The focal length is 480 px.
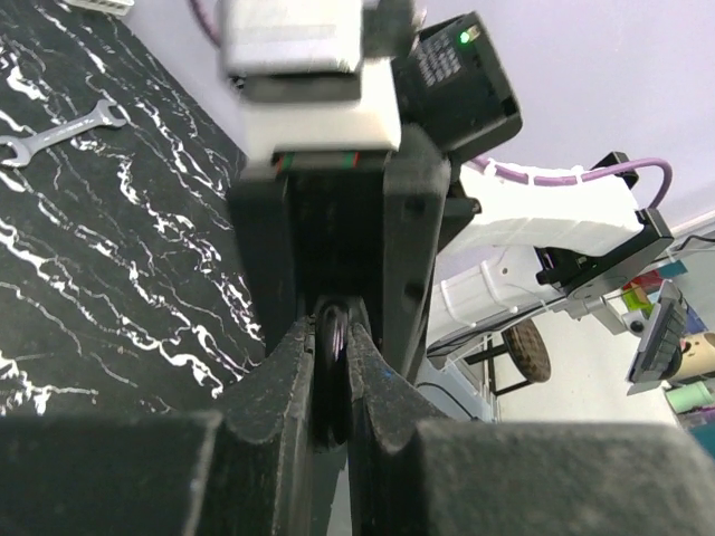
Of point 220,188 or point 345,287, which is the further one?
point 220,188

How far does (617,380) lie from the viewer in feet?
8.37

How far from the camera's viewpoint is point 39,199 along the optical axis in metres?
0.46

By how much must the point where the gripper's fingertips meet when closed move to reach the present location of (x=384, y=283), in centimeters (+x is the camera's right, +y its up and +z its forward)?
(1.9, 1.4, 3.0)

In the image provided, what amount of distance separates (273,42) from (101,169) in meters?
0.48

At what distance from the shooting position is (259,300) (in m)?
0.18

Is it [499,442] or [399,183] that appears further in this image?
[399,183]

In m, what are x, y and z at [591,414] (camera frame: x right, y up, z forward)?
(1.189, -0.749, 2.488)

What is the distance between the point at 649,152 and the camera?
0.72 meters

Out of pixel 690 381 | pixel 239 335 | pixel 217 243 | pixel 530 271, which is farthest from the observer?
pixel 690 381

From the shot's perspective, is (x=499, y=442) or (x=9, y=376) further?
(x=9, y=376)

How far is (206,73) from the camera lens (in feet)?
2.42

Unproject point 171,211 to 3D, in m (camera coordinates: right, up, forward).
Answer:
(-0.231, 0.070, 0.590)

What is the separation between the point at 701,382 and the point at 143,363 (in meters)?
2.96

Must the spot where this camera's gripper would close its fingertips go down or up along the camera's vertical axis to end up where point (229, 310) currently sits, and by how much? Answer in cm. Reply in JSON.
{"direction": "down", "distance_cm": 3.4}

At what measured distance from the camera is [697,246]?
72.8 cm

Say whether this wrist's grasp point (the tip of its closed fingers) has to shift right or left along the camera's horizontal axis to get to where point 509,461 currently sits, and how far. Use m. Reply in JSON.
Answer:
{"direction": "right", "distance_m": 0.019}

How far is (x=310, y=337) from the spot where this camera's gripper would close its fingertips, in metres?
0.03

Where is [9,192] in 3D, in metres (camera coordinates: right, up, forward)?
(-0.325, 0.071, 0.434)

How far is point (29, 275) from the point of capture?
416 mm

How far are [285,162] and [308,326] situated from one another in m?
0.07

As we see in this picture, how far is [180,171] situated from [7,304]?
0.30m

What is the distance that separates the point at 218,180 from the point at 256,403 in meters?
0.65

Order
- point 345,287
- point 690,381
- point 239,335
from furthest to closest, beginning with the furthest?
point 690,381 > point 239,335 > point 345,287

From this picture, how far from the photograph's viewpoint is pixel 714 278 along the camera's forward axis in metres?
3.03

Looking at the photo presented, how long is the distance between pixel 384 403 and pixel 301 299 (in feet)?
0.36

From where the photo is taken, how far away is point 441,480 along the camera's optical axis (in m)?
0.03
